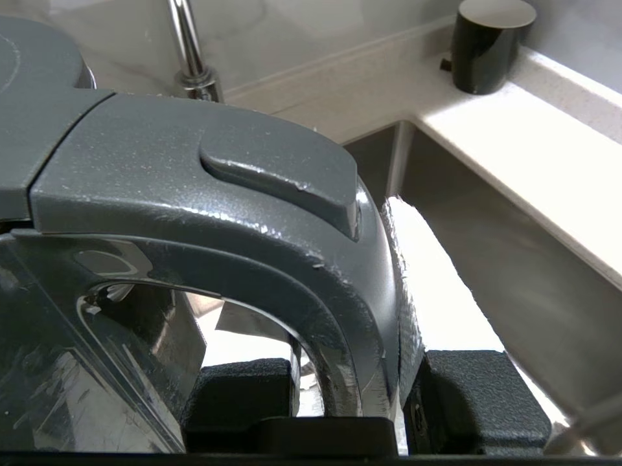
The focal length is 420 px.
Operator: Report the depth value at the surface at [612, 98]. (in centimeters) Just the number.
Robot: 48.7
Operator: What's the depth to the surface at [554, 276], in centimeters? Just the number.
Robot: 44.2
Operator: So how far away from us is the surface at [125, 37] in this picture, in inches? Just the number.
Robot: 15.7
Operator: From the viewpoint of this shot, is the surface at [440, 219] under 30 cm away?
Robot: No.
